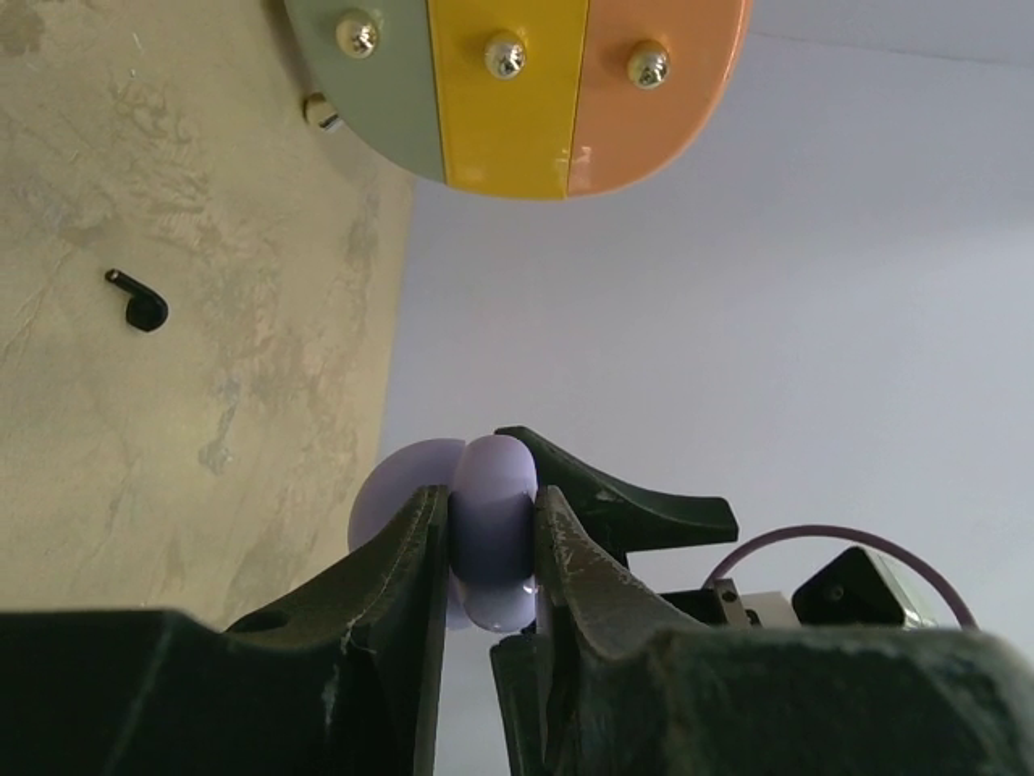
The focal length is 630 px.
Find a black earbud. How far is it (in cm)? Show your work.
Position in the image: (146, 311)
Edges: (107, 272), (161, 326)
Size in pixels = √((161 − 107)² + (326 − 272)²) = 76 px
Real size ≈ 3.2 cm
Depth = focal length × real size / size in pixels = 630 × 3.2 / 76 = 26.5 cm
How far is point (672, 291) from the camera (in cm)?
71.4
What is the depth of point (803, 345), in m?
0.713
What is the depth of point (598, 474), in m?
0.258
